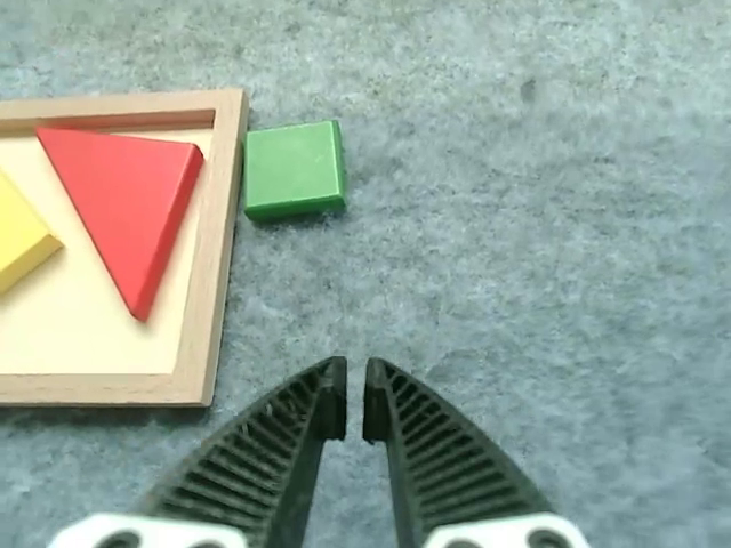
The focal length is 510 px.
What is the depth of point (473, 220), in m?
0.18
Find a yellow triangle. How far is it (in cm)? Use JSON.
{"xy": [29, 242], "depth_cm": 17.7}
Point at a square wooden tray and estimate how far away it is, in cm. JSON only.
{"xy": [74, 348], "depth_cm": 17.0}
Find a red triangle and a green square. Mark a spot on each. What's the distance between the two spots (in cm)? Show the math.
Red triangle: at (128, 185), depth ≈ 18.3 cm
Green square: at (292, 164), depth ≈ 18.2 cm
Difference across the image ≈ 5.9 cm
Depth difference = 18.3 − 18.2 = 0.1 cm
Distance = √(difference across the image² + depth difference²) = √(5.9² + 0.1²) = 5.9 cm
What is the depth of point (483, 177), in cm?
18.5
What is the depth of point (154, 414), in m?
0.16
